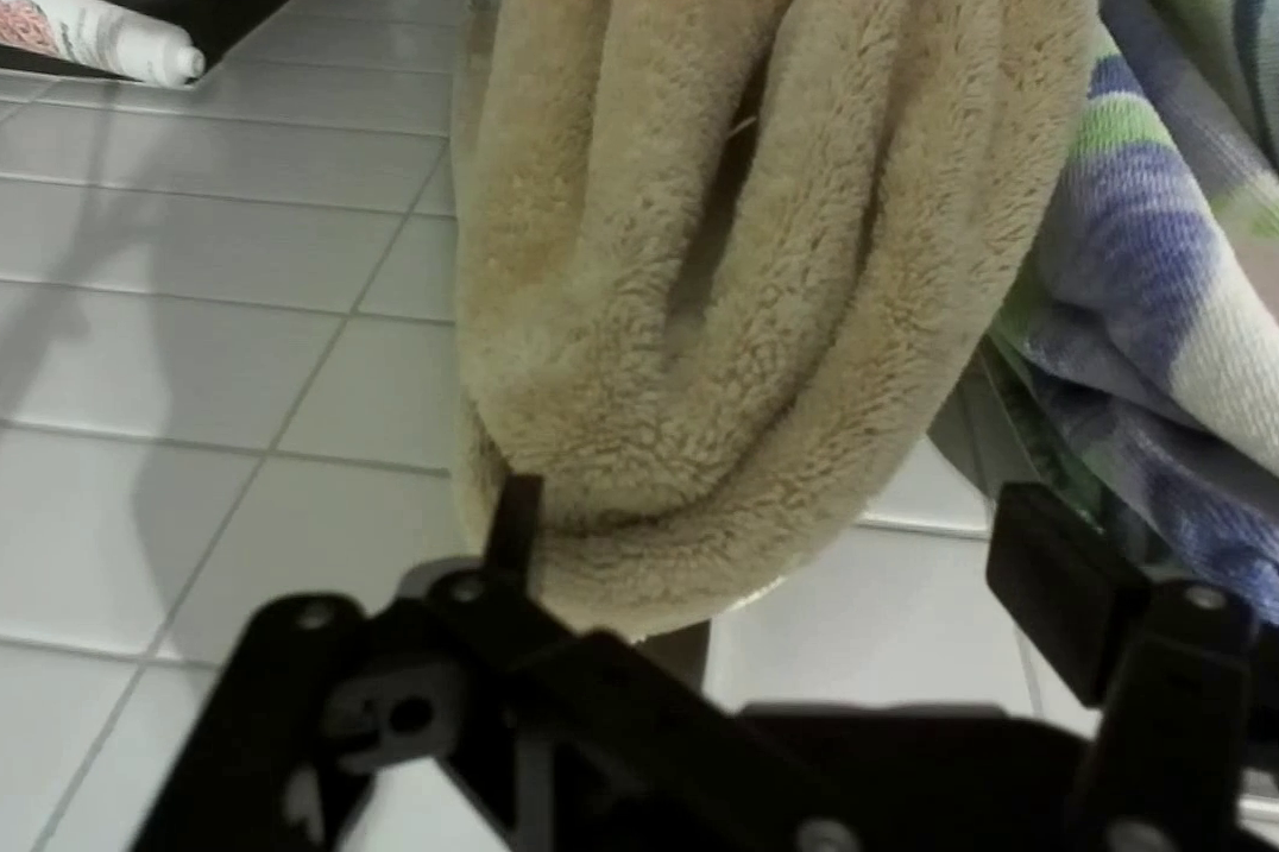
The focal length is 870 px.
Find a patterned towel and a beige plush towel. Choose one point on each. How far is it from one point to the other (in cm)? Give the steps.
Patterned towel: at (1185, 324), depth ≈ 19.5 cm
Beige plush towel: at (736, 271), depth ≈ 17.9 cm
Difference across the image ≈ 10.3 cm
Depth difference = 19.5 - 17.9 = 1.6 cm
Straight-line distance = sqrt(difference across the image^2 + depth difference^2) = sqrt(10.3^2 + 1.6^2) = 10.4 cm
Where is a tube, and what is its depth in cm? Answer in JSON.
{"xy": [81, 30], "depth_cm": 43.2}
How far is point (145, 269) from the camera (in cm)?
34.9
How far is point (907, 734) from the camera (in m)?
0.093
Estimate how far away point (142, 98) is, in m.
0.451
